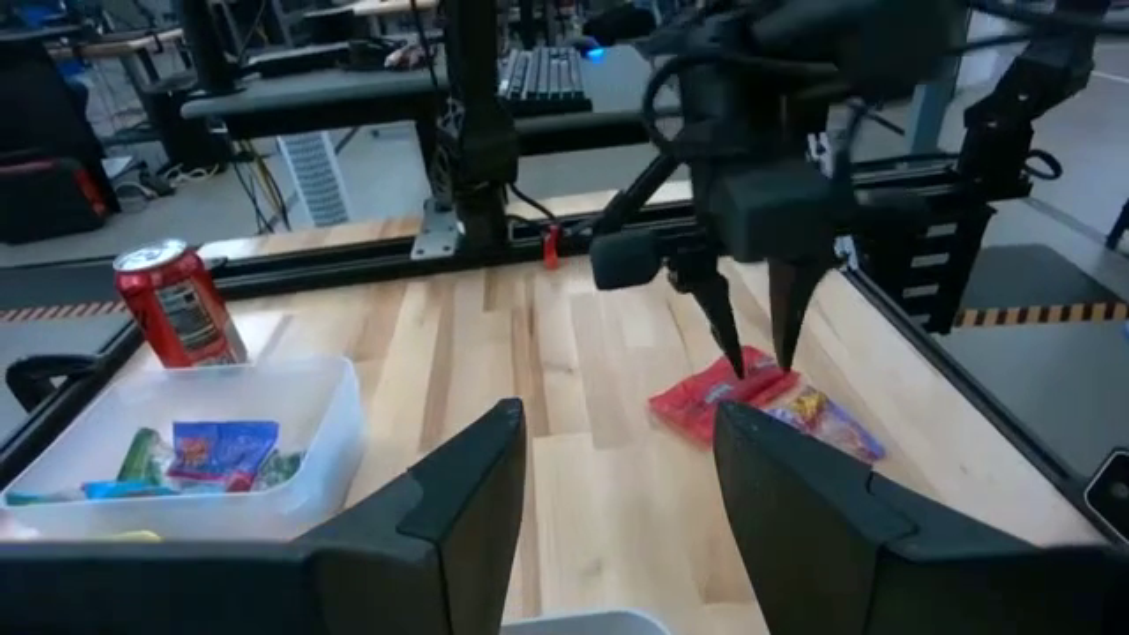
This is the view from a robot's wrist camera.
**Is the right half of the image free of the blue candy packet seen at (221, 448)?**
yes

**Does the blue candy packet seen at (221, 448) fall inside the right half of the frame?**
no

